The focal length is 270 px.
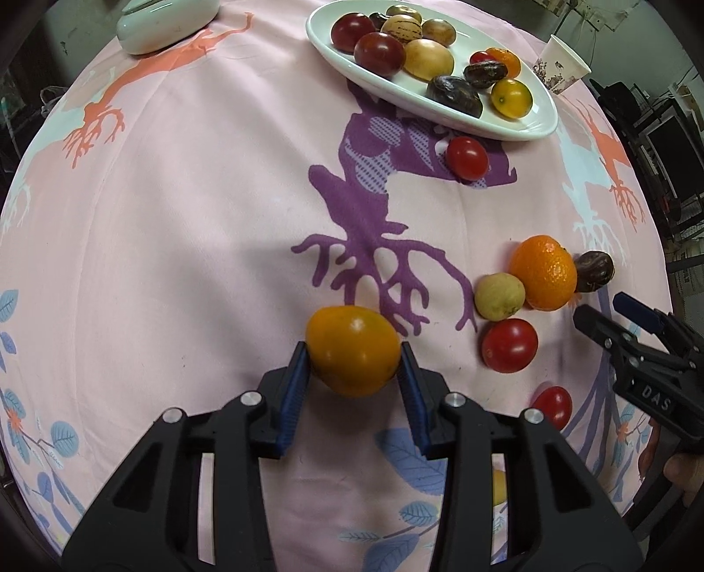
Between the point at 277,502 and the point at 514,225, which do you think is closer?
the point at 277,502

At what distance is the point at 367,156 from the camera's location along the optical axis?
0.505 feet

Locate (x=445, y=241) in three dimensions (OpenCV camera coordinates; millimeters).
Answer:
(55, -22, 151)

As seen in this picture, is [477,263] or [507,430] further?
[477,263]

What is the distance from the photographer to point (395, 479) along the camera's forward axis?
0.116m

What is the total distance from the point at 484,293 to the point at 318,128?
0.467ft

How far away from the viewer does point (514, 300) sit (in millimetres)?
125

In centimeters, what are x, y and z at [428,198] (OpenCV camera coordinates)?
(4.6, -5.0, 15.5)

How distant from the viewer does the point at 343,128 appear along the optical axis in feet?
0.517

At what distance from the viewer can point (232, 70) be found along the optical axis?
0.520ft

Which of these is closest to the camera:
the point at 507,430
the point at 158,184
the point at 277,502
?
the point at 507,430

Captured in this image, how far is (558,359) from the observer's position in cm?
14.6

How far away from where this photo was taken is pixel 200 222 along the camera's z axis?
131mm

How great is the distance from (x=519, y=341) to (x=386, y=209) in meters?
0.103

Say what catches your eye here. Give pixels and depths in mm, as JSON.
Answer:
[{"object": "yellow-orange tomato", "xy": [352, 350], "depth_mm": 96}]

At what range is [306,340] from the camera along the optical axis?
4.32 inches

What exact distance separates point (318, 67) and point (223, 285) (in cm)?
18.7

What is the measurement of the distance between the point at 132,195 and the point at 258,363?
0.136 meters
